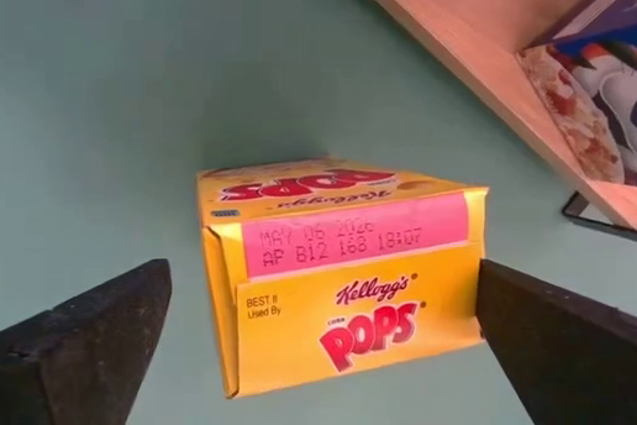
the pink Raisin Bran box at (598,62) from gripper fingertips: 12 cm
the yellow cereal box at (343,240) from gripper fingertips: 2 cm
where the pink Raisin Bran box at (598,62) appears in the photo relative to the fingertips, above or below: above
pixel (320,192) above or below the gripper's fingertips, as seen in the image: above
